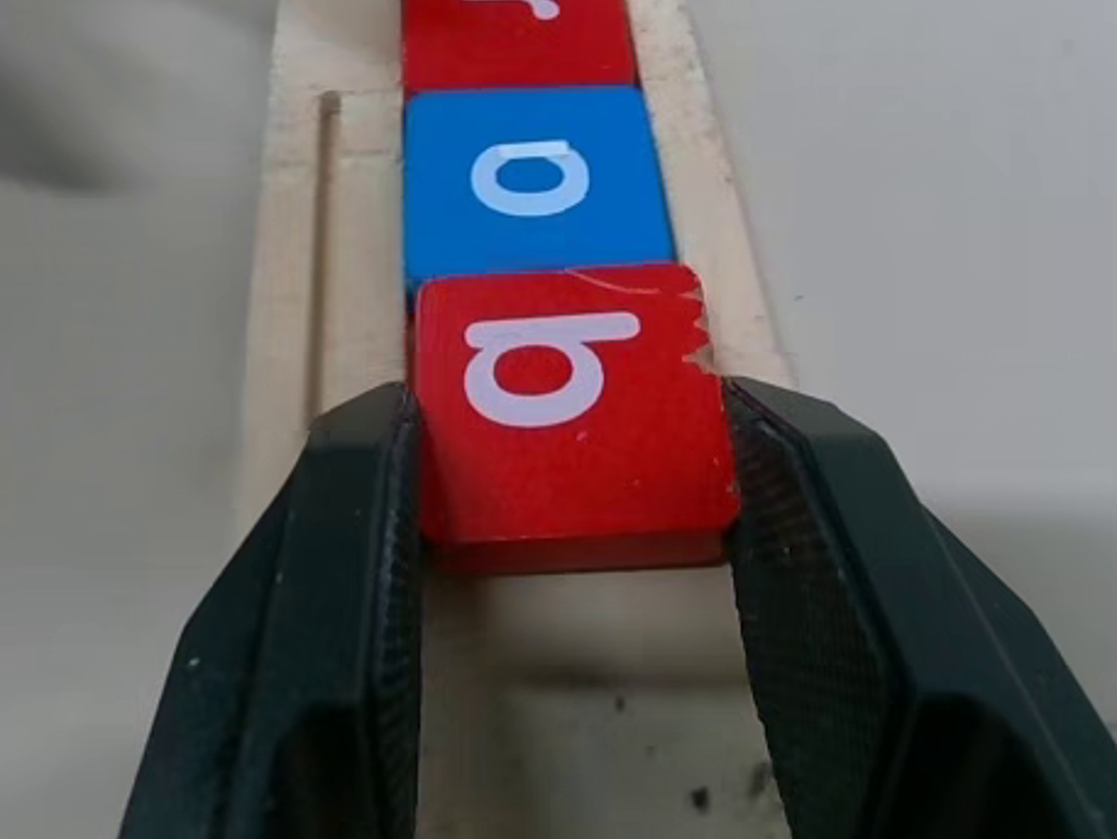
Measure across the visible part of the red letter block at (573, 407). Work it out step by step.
True span ~ 3.0 cm
Endpoints: (565, 273), (584, 568)
Span in the image = sqrt((584 - 565)**2 + (568 - 273)**2) = 296 px
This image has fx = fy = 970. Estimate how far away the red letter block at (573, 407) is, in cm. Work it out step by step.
Distance from the camera = focal length * true span / span in the image = 970 * 3.0 / 296 = 9.8 cm
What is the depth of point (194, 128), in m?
0.139
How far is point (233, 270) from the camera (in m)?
0.125
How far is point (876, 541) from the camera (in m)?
0.067
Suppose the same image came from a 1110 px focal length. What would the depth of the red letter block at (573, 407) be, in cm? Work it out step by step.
Distance from the camera = focal length * true span / span in the image = 1110 * 3.0 / 296 = 11.2 cm
